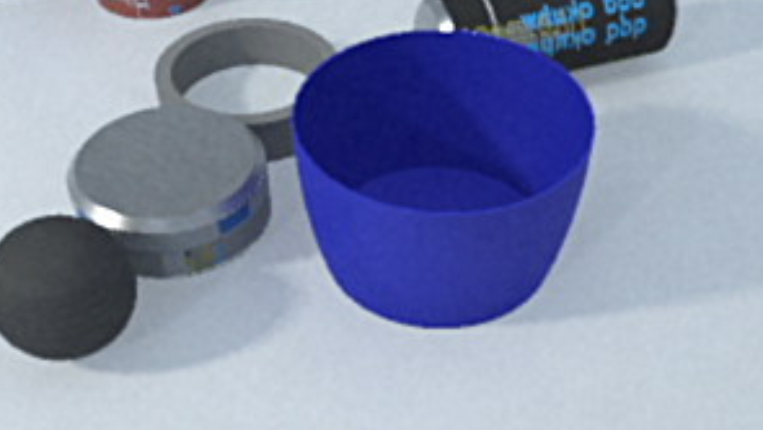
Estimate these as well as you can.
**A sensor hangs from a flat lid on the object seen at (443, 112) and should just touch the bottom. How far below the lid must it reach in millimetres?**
Around 70 mm

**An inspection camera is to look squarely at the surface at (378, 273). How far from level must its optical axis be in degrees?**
Around 8 degrees

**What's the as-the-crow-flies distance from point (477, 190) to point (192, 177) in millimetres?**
Around 133 mm

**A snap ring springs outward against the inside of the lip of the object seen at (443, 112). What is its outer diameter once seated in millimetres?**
Around 119 mm

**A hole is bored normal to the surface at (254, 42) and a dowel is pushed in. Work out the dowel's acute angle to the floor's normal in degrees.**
Around 90 degrees

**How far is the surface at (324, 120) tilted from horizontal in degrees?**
Around 86 degrees

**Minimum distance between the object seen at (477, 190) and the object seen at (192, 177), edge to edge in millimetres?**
Around 19 mm

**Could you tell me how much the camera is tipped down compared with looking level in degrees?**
Around 42 degrees

